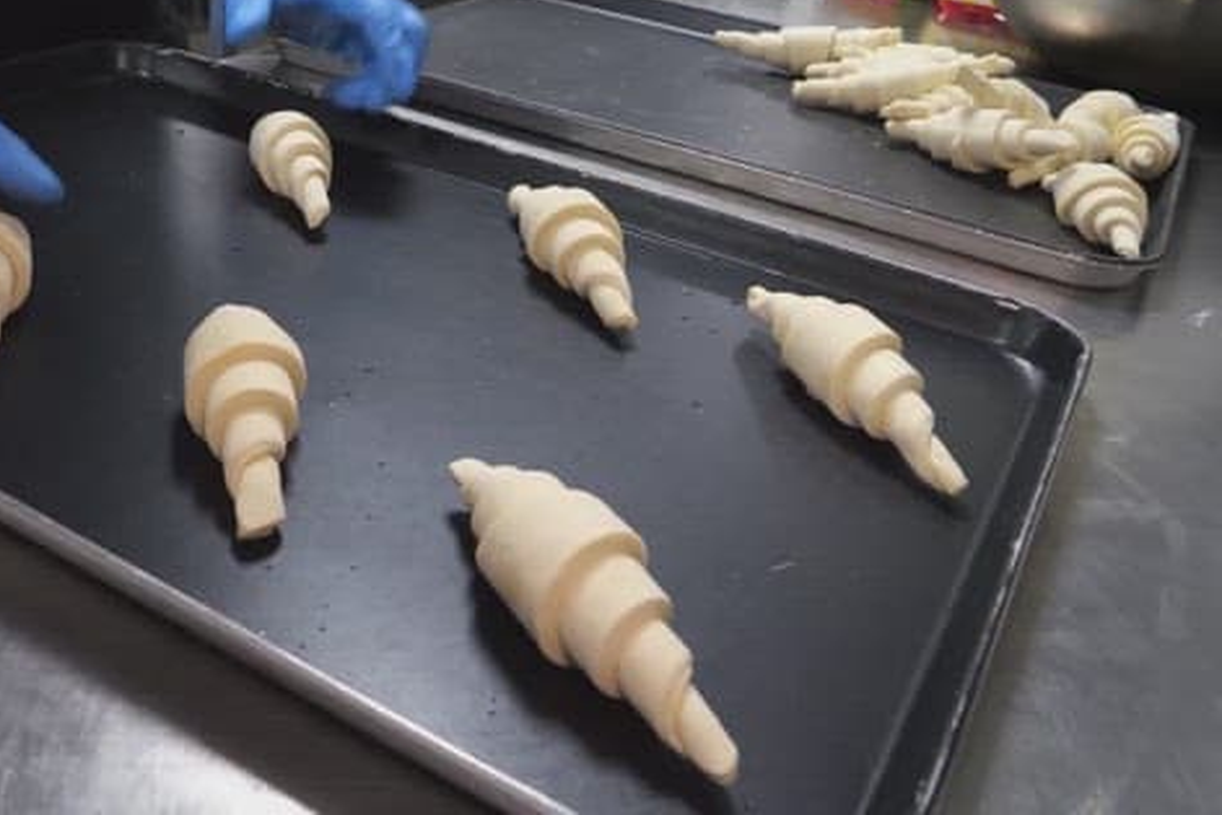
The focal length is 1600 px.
Input: Quick one: the metal sheet pan near (732, 118) nearer the lens than the surface at (1083, 595)?
a. No b. Yes
Output: a
Input: What's the depth to the unbaked croissant dough near (590, 600)?
a. 56 cm b. 111 cm c. 28 cm
Output: a
Input: What's the z-distance of the surface at (1205, 548) from the camera?
a. 304 cm b. 655 cm c. 141 cm d. 65 cm
Output: d
Input: how far is the metal sheet pan near (732, 118) from the unbaked croissant dough near (590, 600) in real life
a. 32 cm b. 54 cm c. 19 cm d. 11 cm
Output: b
